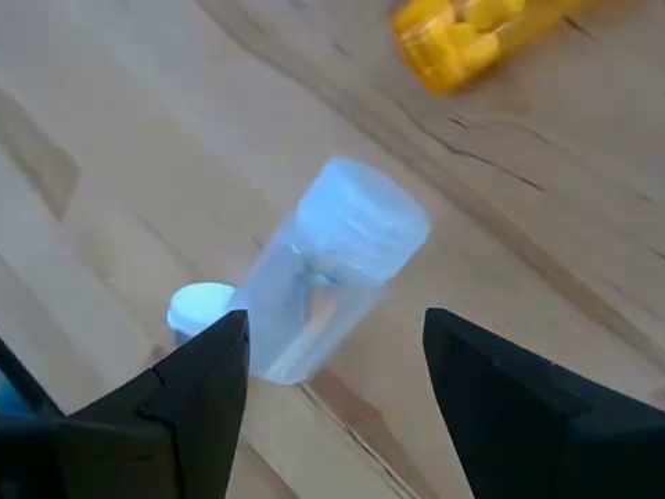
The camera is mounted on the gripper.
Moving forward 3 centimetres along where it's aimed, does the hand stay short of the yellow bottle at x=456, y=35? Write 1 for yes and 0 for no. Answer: 0
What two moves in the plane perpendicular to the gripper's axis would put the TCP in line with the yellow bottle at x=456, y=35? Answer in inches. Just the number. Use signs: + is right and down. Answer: [0.9, -2.6]
